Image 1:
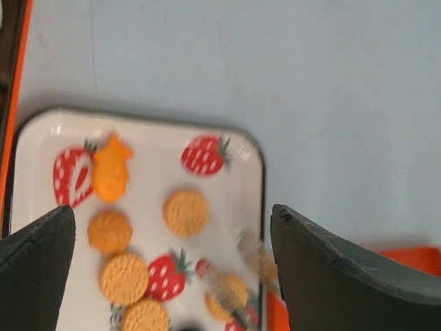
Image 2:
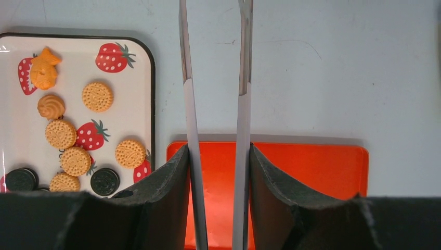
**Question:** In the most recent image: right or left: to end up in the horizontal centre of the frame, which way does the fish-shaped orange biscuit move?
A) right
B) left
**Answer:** A

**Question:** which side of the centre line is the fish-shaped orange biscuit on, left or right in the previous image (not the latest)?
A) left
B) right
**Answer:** A

